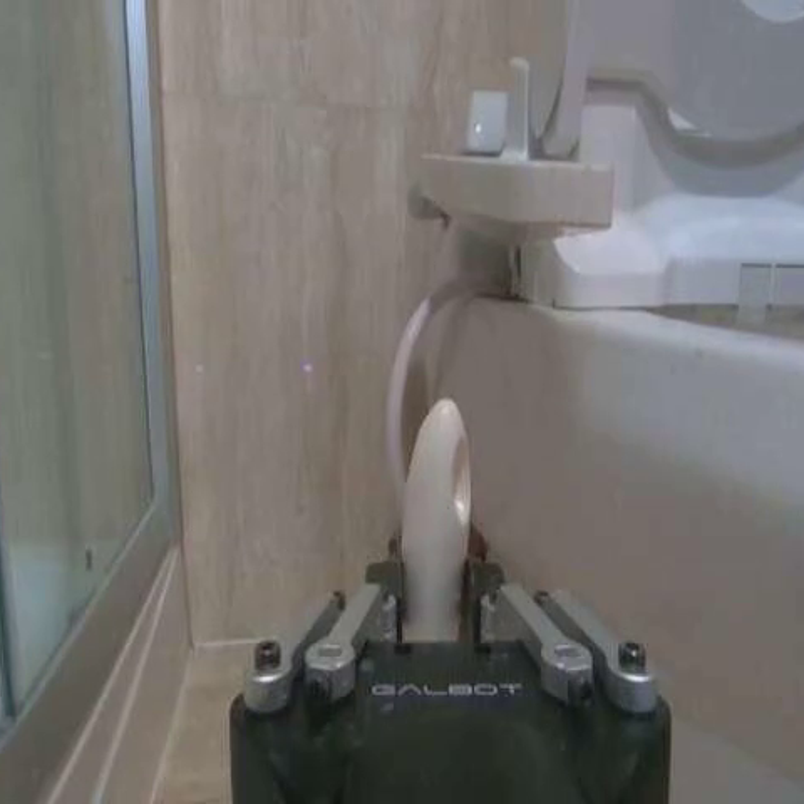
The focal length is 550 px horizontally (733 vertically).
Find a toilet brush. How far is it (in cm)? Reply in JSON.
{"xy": [439, 513], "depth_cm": 19.9}
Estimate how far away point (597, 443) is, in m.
0.345
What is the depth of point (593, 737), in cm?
11.7
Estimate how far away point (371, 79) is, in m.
0.735
